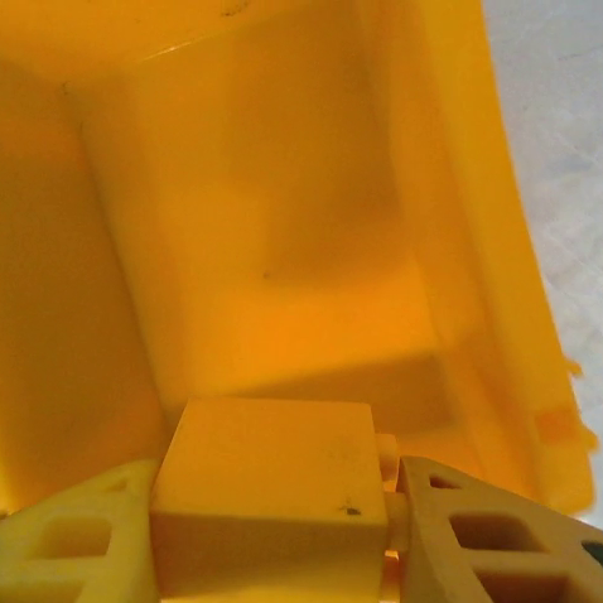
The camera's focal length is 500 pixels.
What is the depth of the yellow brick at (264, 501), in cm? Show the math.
Real span ≈ 3.4 cm
Opposite edges: (153, 501), (385, 501)
Span in pixels = 385 − 153 = 232 px
Depth = focal length × real span ÷ span in pixels = 500 × 3.4 ÷ 232 = 7.3 cm
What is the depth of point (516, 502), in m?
0.071
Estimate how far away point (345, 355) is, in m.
0.164
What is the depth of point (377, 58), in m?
0.146
